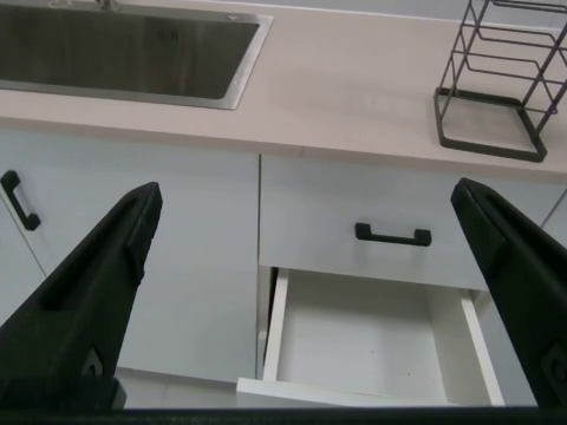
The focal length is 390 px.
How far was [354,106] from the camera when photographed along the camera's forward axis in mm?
525

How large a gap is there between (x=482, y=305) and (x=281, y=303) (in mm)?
329

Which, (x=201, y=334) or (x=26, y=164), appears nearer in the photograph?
(x=26, y=164)

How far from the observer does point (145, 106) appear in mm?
490

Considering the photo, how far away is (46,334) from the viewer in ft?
0.234

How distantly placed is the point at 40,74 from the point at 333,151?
0.812 metres

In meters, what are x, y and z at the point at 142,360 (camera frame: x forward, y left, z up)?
(0.840, 0.309, -0.324)

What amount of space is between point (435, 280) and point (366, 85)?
31.3cm

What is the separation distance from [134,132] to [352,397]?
0.409 metres

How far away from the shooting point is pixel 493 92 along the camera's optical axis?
597 mm

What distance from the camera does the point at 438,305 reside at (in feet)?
2.324

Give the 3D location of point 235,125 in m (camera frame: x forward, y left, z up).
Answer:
(0.464, 0.057, 0.104)

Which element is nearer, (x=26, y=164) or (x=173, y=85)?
(x=26, y=164)

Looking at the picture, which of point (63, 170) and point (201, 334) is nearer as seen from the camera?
point (63, 170)

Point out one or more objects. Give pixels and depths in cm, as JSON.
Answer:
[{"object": "white drawer", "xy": [378, 342], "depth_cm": 70.9}]

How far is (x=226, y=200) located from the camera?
0.521 metres

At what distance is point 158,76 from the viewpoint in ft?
2.857

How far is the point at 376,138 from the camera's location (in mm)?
460
